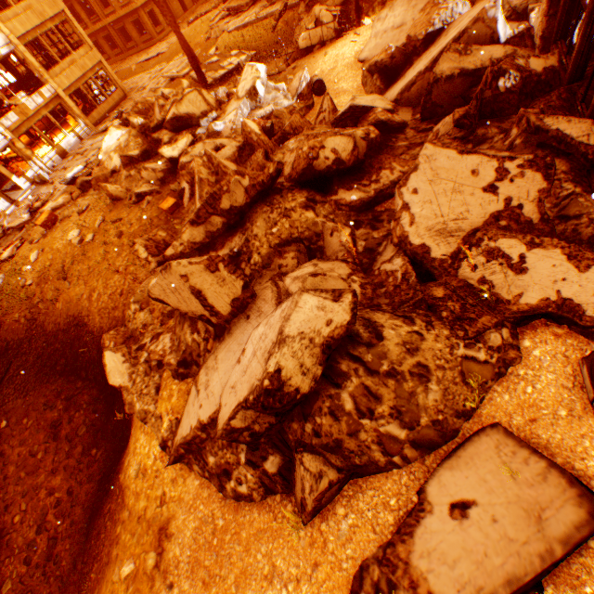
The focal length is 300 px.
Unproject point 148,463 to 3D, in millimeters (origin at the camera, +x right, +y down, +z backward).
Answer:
(-2480, 2774, -4945)

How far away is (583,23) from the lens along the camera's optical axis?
3.99 m

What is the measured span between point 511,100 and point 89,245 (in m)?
11.4

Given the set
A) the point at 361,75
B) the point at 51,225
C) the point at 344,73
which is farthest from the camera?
the point at 51,225

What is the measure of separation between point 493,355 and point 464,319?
0.47 metres

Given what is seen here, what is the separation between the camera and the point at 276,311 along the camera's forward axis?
3.37 meters

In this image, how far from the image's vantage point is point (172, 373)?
17.6ft

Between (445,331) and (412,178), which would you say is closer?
(445,331)

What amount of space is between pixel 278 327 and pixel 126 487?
5.03m

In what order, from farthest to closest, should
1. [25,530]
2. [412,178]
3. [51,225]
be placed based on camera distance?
[51,225]
[25,530]
[412,178]

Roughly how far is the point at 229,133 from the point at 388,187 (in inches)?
268

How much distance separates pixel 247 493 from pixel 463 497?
89.4 inches

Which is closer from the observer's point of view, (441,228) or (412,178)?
(441,228)

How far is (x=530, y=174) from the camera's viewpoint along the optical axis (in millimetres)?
3766

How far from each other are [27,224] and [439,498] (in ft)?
69.5

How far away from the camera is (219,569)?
10.5 ft

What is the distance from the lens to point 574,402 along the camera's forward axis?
2.92 meters

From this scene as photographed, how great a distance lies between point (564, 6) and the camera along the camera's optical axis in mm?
4863

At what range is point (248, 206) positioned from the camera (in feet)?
17.7

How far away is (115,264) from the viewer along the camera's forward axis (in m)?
8.41

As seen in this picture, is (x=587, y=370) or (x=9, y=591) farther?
(x=9, y=591)

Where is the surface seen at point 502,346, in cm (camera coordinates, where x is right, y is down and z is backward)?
(227, 55, -327)

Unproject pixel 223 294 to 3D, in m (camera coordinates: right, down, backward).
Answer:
(-1.10, -0.03, -4.42)
